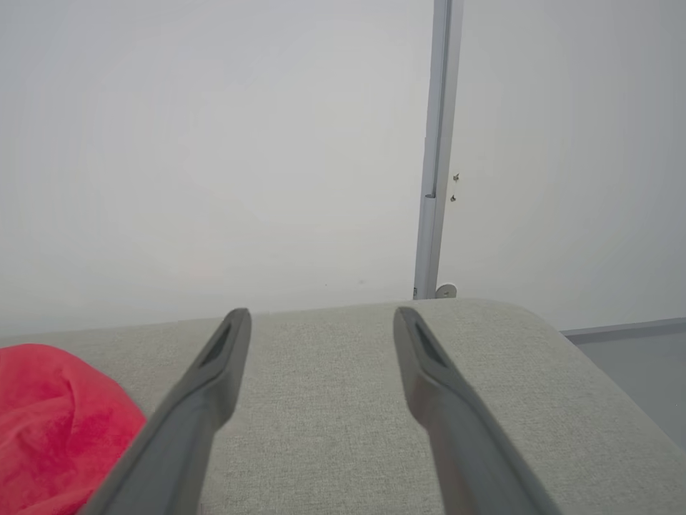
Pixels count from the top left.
How much distance lies between the plain pale wall at pixel (144, 142) and the point at (387, 228), point to point? Just about 16.1 inches.
How much distance lies between the slim metal post at pixel (438, 142) and the point at (128, 64), point to point? Just about 19.2 inches.
How much distance lies between the point at (308, 303) and the point at (88, 172), point to point? Just about 16.4 inches.
How much distance lies between the point at (197, 217) and the point at (324, 429), point to point? Just about 15.7 inches.
